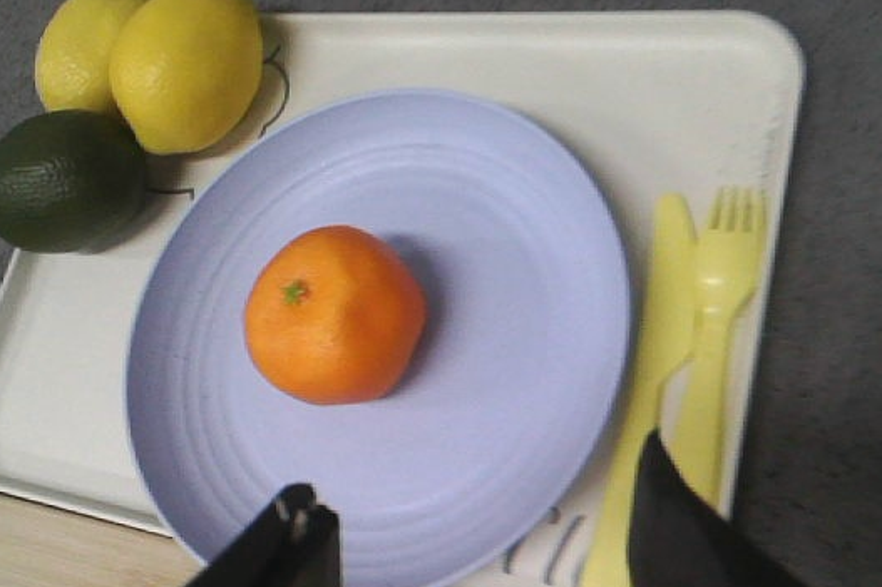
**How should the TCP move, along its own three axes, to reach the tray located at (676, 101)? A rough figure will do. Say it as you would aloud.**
Right by eighty-seven millimetres; up by thirty-one millimetres; forward by two hundred sixty-five millimetres

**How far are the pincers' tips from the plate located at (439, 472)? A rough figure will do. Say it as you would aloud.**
Two hundred twenty-four millimetres

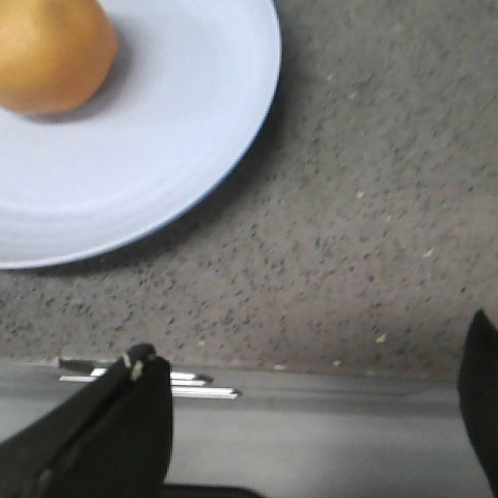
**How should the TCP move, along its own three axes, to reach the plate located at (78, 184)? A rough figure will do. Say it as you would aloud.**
Left by one hundred fifteen millimetres; up by six millimetres; forward by one hundred forty-nine millimetres

